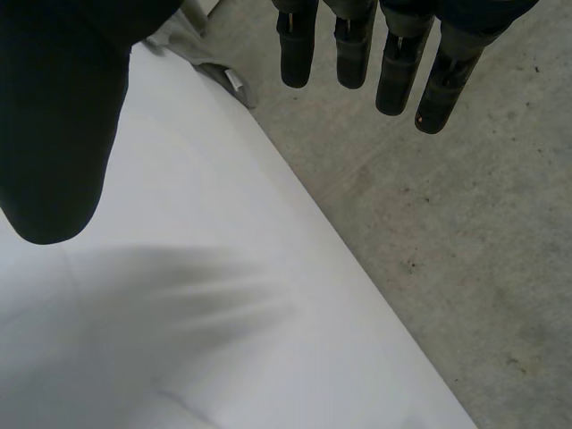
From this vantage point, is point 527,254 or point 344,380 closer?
point 344,380

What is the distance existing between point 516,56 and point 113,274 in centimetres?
67.6

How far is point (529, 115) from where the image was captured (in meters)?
0.56

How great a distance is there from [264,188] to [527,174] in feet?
1.37

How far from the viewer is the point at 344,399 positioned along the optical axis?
0.999 ft

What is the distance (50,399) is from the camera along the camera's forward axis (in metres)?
0.14

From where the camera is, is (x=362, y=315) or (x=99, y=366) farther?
(x=362, y=315)

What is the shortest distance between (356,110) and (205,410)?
2.044 feet

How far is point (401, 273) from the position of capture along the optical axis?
630mm

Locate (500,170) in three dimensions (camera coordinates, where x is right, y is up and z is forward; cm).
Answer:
(35.6, 6.8, 57.1)

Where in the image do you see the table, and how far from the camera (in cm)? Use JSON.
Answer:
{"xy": [179, 314], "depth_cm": 22.6}

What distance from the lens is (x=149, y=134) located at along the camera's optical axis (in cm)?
35.6

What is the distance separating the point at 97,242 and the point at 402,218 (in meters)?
0.54

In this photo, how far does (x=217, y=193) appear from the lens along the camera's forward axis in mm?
384

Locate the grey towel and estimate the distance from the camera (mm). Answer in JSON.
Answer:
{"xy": [192, 46], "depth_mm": 686}

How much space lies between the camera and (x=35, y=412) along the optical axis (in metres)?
0.14

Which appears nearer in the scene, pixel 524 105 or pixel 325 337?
pixel 325 337

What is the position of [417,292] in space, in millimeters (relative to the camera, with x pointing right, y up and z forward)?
(236, -142, 614)

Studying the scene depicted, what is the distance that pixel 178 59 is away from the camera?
627 millimetres
